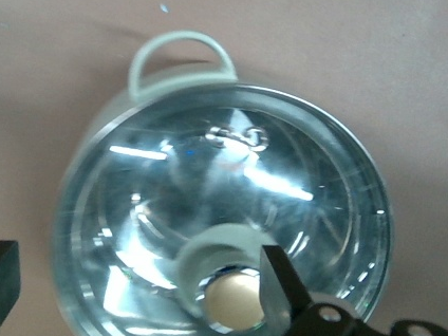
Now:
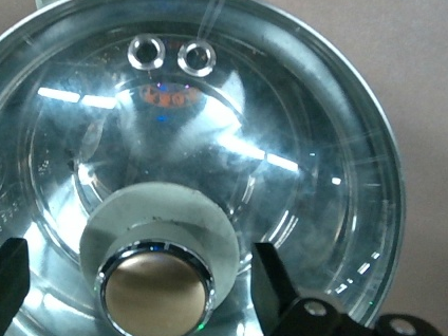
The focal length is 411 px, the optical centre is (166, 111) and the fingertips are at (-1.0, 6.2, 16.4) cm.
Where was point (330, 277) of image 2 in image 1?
[339, 285]
